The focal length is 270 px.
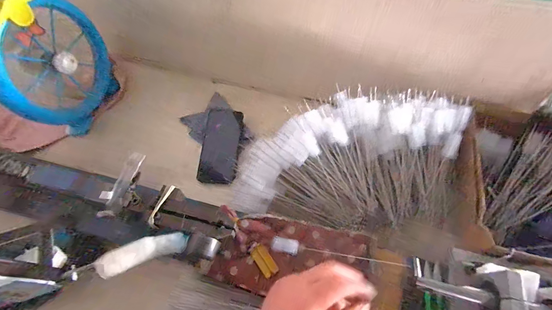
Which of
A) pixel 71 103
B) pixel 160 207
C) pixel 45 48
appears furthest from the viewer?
pixel 71 103

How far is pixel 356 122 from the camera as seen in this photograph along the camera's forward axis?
444 mm

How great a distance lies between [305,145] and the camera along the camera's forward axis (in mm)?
429

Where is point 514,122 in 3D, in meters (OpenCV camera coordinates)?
(0.465, -0.063, 0.534)

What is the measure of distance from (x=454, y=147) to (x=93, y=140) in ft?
2.564

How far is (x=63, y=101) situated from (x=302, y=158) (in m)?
0.505

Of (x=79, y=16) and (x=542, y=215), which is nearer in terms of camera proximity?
(x=542, y=215)

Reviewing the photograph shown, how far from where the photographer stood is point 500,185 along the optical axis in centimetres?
50.0

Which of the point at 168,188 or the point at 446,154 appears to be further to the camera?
the point at 446,154

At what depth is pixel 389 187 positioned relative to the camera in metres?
0.484

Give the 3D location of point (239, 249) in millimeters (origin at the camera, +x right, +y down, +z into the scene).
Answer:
(-56, 147, 427)

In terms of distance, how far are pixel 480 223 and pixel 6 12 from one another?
808 millimetres

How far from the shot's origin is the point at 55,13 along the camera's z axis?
503 mm

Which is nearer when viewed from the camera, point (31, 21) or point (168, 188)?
point (168, 188)

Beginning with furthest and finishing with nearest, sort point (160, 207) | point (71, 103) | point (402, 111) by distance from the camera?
point (71, 103), point (402, 111), point (160, 207)

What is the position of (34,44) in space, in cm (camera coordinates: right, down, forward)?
(-43.7, -19.9, 49.6)

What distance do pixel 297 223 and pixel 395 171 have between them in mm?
196

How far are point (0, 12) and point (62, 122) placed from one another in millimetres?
222

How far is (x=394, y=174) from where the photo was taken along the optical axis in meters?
0.482

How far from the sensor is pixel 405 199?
0.491 metres

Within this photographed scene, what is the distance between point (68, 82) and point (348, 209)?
59.8 cm

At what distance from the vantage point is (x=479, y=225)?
431 mm

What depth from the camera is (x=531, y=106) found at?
1.706 ft
